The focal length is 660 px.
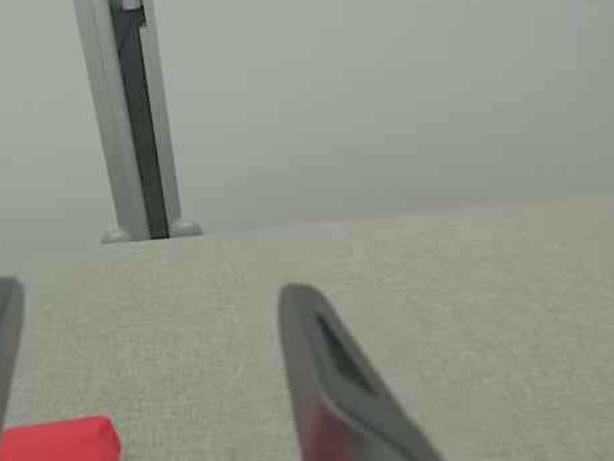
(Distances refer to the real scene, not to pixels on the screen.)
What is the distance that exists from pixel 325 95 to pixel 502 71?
18.0 centimetres

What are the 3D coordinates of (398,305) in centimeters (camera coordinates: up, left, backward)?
(-3.8, -4.5, -34.9)

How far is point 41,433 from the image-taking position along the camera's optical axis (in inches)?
9.14

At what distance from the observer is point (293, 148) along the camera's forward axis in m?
0.757

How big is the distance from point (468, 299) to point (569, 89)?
1.572 ft

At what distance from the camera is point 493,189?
79.7 centimetres

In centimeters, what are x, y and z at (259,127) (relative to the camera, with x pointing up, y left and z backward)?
(11.6, 5.5, -74.2)

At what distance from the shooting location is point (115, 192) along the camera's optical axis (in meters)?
0.746

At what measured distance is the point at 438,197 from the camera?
79.5cm

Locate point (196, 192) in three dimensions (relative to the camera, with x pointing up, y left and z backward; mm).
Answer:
(46, 131, -769)

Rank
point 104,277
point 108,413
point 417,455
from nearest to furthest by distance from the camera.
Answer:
1. point 417,455
2. point 108,413
3. point 104,277

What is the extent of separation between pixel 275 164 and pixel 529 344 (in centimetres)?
48.3

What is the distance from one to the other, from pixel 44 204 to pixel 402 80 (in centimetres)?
42.4

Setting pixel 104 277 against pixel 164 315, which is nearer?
pixel 164 315

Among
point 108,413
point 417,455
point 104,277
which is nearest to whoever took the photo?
point 417,455

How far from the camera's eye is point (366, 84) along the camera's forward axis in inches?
28.95

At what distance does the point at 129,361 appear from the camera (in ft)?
1.000

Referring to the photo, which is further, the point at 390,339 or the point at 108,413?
the point at 390,339

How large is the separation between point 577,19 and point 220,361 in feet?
1.929

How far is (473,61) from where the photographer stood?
0.737m

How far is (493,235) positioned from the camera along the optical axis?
43.4cm

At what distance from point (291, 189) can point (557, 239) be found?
392 mm

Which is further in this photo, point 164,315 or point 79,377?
point 164,315
